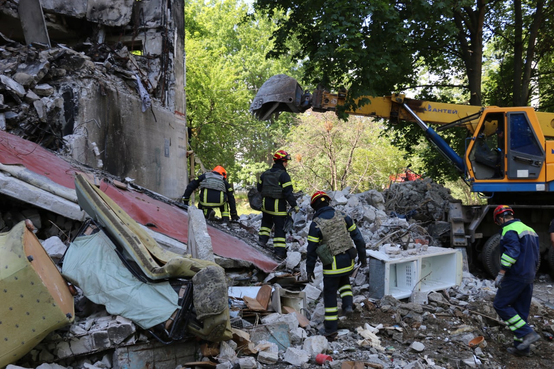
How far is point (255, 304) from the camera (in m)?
4.734
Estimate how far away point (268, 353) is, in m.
3.938
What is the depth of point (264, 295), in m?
4.887
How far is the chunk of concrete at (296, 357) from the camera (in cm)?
400.8
